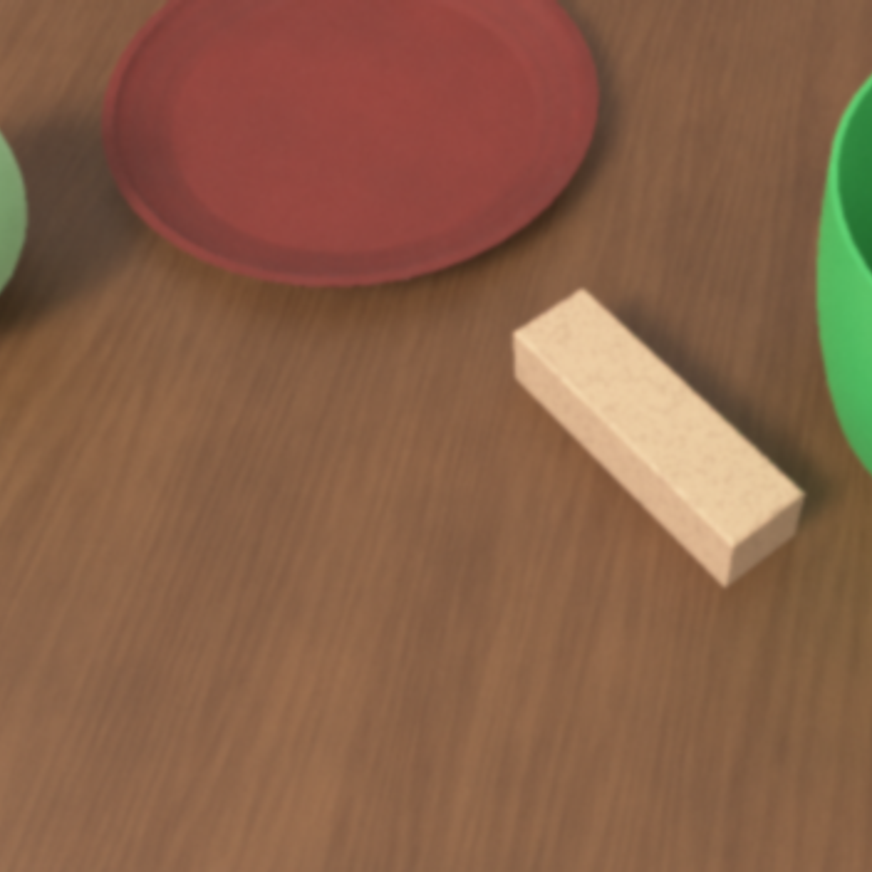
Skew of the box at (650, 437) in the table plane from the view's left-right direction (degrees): 53
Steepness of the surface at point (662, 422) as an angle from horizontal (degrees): 0
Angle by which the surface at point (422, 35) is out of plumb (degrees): 90
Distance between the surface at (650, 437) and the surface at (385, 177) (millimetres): 120
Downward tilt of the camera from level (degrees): 56
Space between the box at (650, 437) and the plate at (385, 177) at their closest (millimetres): 31
